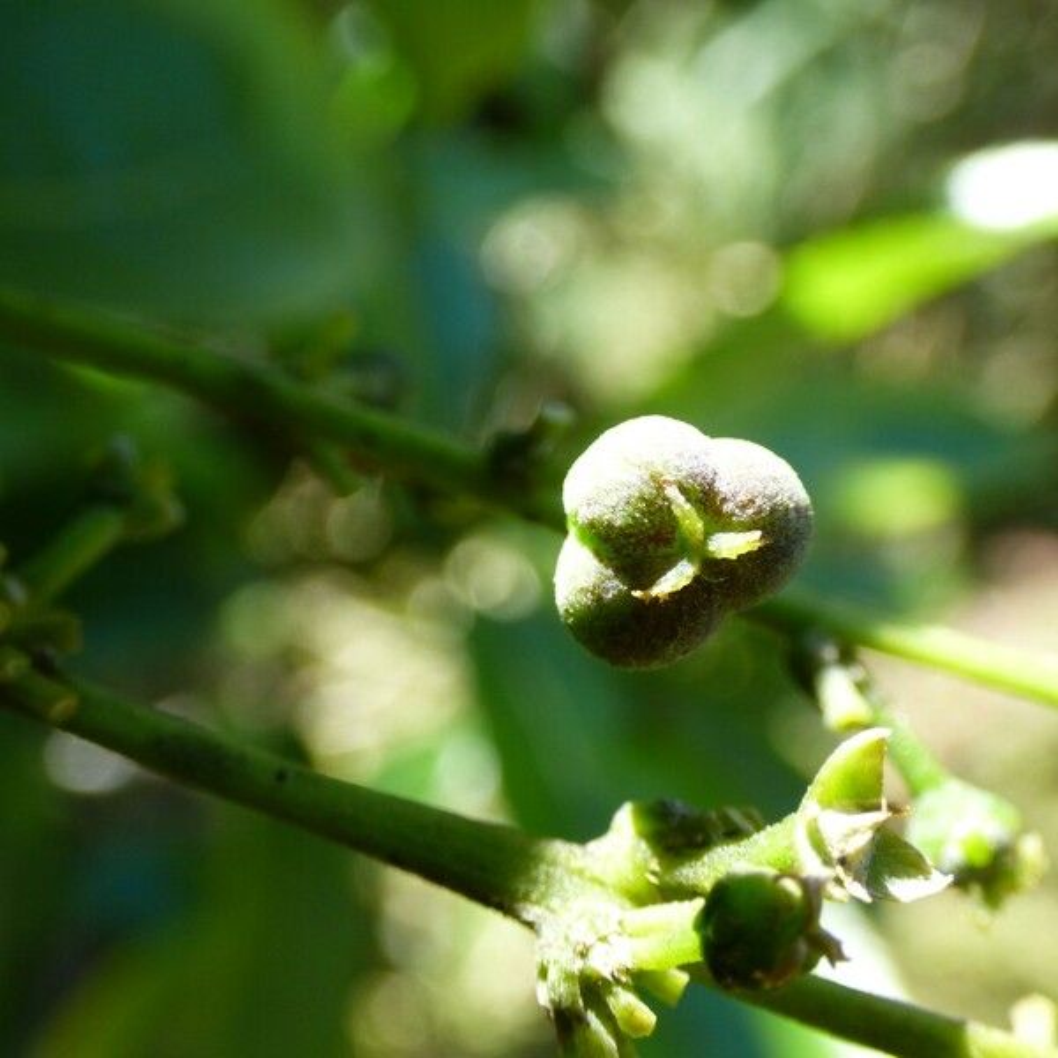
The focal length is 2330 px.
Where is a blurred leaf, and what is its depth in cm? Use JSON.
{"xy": [893, 270], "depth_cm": 18.4}
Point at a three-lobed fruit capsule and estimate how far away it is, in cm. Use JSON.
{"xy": [672, 538], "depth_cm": 8.2}
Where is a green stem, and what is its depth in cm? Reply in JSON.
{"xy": [73, 552], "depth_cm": 10.0}
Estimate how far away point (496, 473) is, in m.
0.103
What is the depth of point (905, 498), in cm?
20.8
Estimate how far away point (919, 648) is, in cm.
10.1
